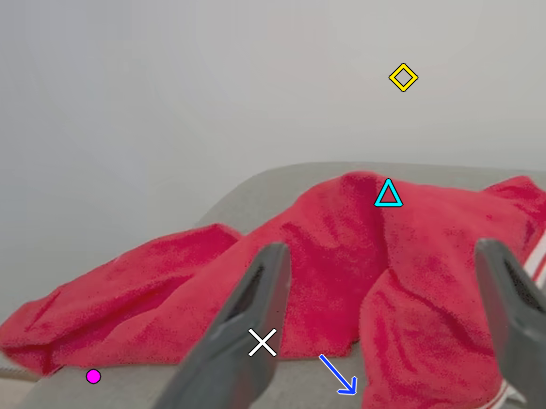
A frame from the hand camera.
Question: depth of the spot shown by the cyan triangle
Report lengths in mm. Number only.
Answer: 229

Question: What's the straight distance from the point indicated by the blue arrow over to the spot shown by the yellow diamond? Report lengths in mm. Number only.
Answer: 446

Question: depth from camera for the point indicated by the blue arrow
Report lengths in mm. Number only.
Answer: 252

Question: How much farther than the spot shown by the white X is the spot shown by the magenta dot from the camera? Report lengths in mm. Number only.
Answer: 240

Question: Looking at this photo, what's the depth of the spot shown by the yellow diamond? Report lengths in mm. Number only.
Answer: 585

